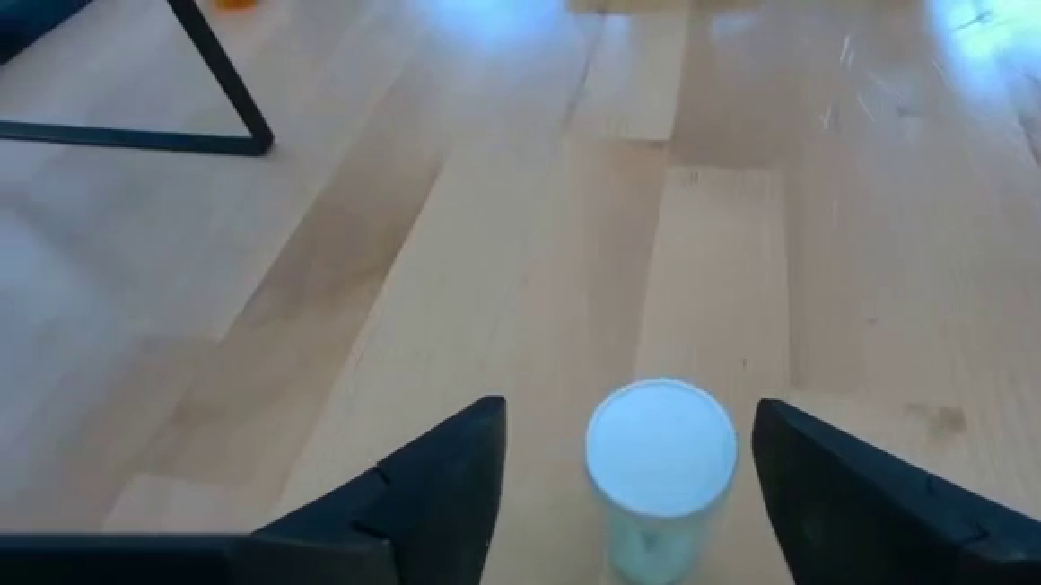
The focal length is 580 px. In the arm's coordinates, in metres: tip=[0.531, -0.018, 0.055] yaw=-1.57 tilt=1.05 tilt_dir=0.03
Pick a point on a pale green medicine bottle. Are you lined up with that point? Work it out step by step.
Pale green medicine bottle: pixel (663, 476)
Spot straight below the gripper: (633, 429)
Offset right in the image: about 0.004 m
Offset up in the image: about -0.013 m
Image right, in the arm's axes = (cos(yaw), sin(yaw)) = (cos(-1.57), sin(-1.57)) = (0.001, -1.000)
Image up, in the arm's axes = (-sin(yaw), cos(yaw)) = (1.000, 0.001)
Move = offset right * image right + offset up * image up = 0.004 * (0.001, -1.000) + (-0.013) * (1.000, 0.001) = (-0.013, -0.004) m
New position = tip + move = (0.531, -0.018) + (-0.013, -0.004) = (0.518, -0.022) m
Length of the move = sqrt((-0.013)^2 + (-0.004)^2) = 0.014 m
Lined up (within 0.02 m)? 0.014 < 0.02, so yes
